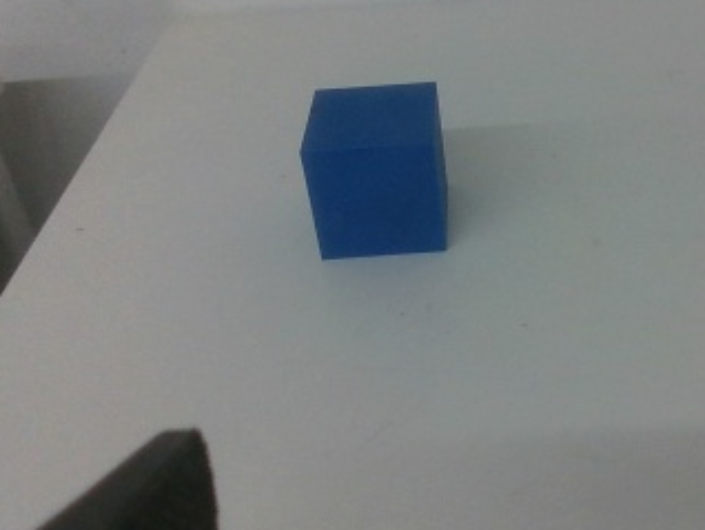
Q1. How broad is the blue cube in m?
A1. About 0.050 m

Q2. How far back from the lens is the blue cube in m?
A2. About 0.366 m

